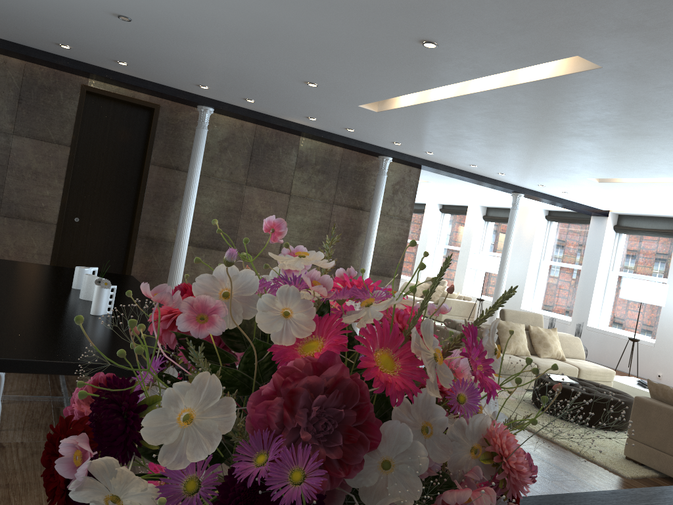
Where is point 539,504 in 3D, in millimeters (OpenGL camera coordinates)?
(482, -599, -1384)

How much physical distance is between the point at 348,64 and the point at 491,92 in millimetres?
1292

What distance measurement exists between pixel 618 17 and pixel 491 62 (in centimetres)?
119

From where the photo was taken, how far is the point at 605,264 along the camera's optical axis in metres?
11.8

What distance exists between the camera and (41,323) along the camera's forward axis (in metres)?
3.14

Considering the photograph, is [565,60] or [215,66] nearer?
[565,60]

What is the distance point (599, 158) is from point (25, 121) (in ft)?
22.9

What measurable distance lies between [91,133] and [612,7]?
21.5ft

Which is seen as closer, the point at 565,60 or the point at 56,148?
the point at 565,60

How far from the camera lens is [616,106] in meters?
4.92

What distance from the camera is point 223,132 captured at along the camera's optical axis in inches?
326

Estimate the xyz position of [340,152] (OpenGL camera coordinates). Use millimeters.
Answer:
(67, 1578, -9177)

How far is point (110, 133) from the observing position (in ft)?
25.6

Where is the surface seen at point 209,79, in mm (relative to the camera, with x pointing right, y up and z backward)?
(-1457, 1976, -6676)

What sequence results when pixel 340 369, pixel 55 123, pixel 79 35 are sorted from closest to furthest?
1. pixel 340 369
2. pixel 79 35
3. pixel 55 123

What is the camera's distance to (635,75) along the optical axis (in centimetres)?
413

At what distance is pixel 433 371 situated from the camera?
1.64 ft

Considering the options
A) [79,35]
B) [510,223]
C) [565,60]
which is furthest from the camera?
[510,223]

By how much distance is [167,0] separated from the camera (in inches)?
172

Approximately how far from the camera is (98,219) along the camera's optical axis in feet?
25.7

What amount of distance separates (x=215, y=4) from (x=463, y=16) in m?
1.83

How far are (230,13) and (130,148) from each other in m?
4.09

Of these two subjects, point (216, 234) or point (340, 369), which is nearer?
point (340, 369)
